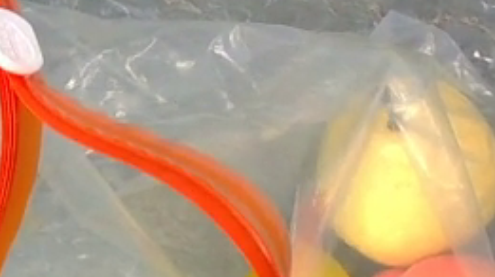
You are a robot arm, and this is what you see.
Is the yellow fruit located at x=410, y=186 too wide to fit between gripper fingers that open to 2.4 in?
Yep.
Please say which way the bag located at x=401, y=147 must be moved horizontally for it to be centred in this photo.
Left.
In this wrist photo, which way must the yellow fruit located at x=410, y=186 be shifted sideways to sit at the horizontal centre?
Left.
